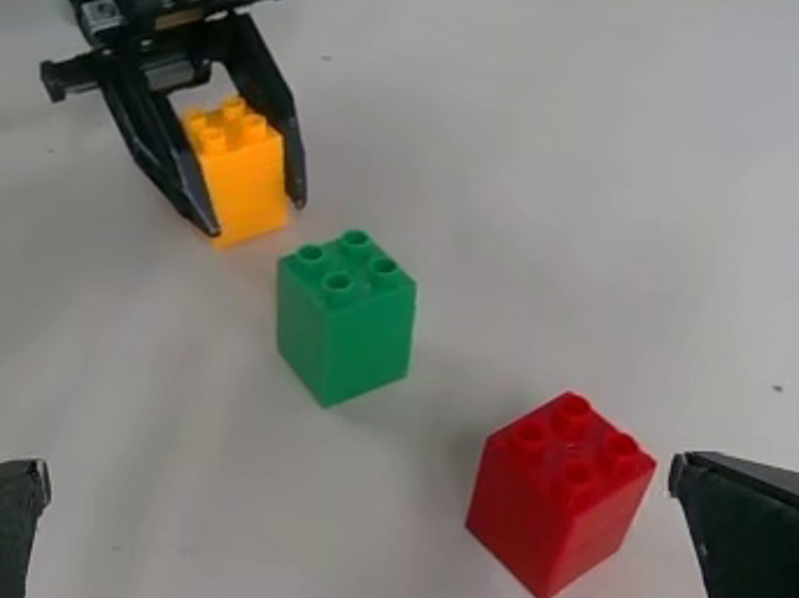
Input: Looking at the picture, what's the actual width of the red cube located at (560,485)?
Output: About 4.8 cm
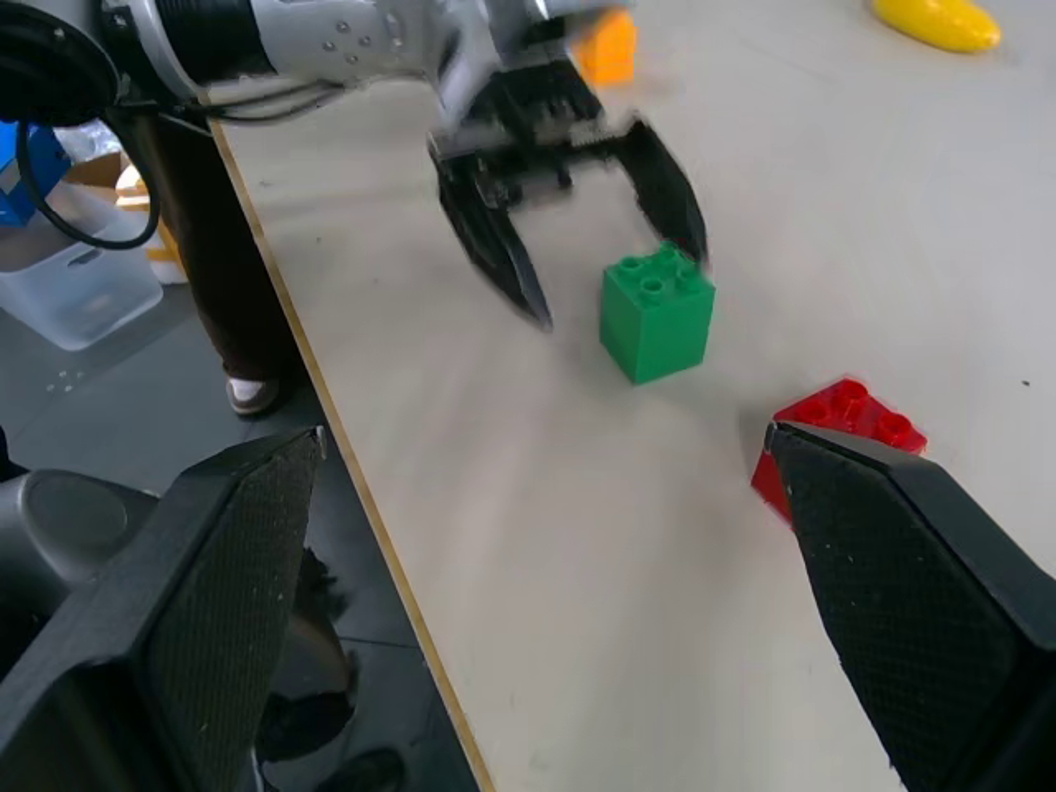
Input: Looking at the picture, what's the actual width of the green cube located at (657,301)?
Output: About 5.1 cm
